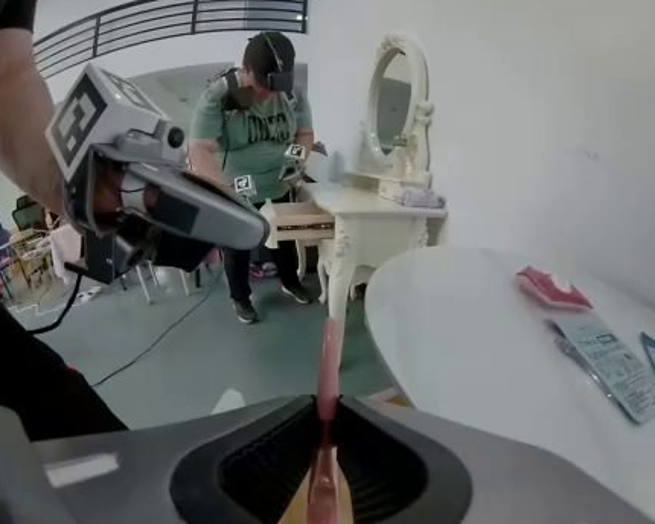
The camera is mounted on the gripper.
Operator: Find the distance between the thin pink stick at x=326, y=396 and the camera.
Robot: Around 10.6 cm
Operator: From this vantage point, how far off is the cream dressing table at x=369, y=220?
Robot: Around 78.6 cm
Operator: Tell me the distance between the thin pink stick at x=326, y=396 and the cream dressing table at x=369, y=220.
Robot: Around 72.8 cm
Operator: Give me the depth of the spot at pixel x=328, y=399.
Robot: Around 10.5 cm
